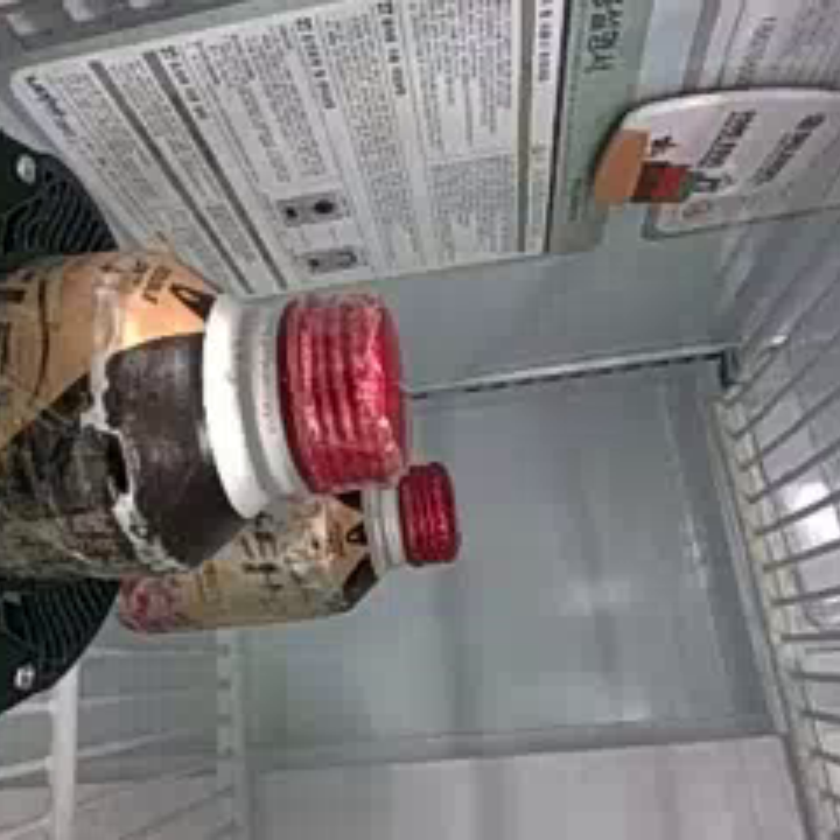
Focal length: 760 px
(1) If the items were numbered upward starting from the bottom of the picture, which of the red cap at x=344, y=404 or the red-capped bottle at x=302, y=565 gets the smaller number?
Solution: the red-capped bottle
(2) If the image is read out row by row starting from the top, is the red cap at x=344, y=404 reached before the red-capped bottle at x=302, y=565?
Solution: yes
